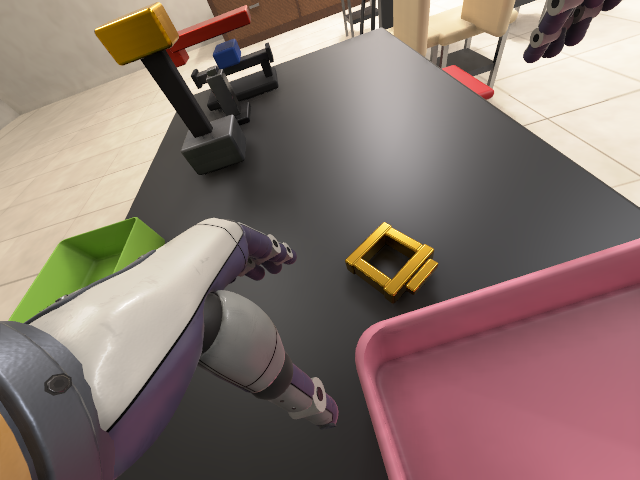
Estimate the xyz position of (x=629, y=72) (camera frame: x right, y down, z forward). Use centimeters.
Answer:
(196.0, -106.1, 157.6)

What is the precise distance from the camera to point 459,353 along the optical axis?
0.286 meters

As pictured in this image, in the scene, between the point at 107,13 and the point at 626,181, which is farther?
the point at 107,13

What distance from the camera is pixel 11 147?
13.813ft

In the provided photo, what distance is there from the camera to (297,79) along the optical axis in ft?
3.054

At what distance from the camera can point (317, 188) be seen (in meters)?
0.532

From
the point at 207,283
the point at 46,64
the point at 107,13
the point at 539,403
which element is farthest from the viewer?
the point at 46,64

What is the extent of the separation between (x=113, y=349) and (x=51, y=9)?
7.934m

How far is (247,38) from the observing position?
429.2 centimetres

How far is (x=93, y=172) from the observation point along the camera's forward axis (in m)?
2.718

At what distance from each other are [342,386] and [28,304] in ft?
1.796

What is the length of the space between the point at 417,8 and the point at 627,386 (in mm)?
1616

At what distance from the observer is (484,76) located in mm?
1957

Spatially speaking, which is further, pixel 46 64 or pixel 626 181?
pixel 46 64

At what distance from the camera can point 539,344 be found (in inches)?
10.73

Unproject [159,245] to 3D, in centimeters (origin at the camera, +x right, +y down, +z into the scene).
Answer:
(-33.7, 1.2, 52.3)

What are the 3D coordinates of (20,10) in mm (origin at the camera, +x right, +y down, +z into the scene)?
(-5467, -4189, 4544)

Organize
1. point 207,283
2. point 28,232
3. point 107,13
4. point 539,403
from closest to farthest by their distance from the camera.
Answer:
point 207,283
point 539,403
point 28,232
point 107,13

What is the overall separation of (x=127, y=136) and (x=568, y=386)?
419.3 cm

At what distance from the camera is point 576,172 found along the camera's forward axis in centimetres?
40.0

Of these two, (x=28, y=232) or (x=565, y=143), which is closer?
(x=565, y=143)

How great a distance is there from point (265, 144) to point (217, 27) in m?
0.452

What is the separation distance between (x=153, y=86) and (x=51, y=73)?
3.085 meters
